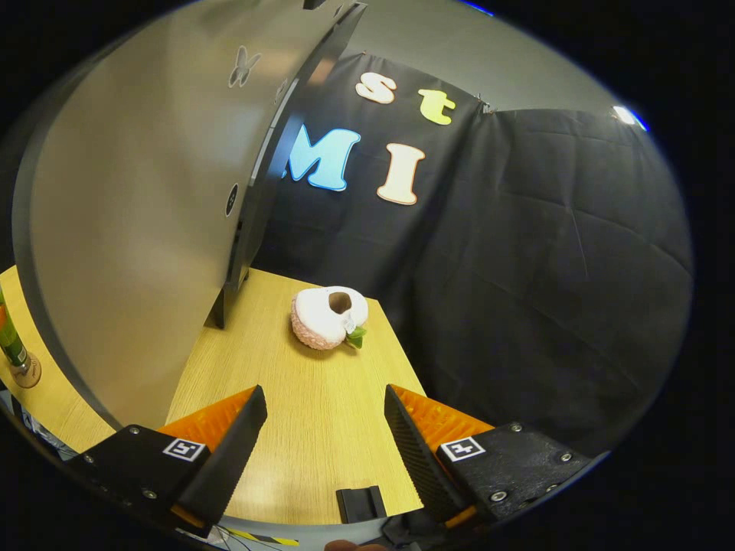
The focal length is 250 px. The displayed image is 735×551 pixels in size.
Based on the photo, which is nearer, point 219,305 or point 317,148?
point 219,305

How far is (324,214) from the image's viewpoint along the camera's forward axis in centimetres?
71.7

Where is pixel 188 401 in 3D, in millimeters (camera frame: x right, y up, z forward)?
(-231, -196, 221)

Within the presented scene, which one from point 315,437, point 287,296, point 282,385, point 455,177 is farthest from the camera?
point 455,177

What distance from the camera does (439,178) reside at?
0.835 meters

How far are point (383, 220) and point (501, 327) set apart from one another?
53.7 centimetres

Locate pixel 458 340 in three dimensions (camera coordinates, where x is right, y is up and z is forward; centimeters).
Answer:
(30.8, -23.4, 74.2)

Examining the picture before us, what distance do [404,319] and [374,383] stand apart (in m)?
0.487

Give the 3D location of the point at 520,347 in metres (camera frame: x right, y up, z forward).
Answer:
(0.458, -0.226, 0.586)

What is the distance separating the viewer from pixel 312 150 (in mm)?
678

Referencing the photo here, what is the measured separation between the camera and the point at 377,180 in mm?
764

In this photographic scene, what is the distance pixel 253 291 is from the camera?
20.23 inches

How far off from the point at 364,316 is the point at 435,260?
17.95 inches

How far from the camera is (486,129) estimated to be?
2.677ft

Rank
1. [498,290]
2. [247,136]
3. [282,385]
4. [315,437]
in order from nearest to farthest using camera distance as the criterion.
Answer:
1. [247,136]
2. [315,437]
3. [282,385]
4. [498,290]

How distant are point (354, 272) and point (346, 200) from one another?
26.2 cm

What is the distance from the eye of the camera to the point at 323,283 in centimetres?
75.9

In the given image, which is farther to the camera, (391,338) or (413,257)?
(413,257)

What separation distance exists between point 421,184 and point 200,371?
88.4cm

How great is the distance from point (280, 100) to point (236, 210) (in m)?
0.188

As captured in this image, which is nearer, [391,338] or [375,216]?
[391,338]

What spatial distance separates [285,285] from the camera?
1.962ft

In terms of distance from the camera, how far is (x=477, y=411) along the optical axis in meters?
0.603
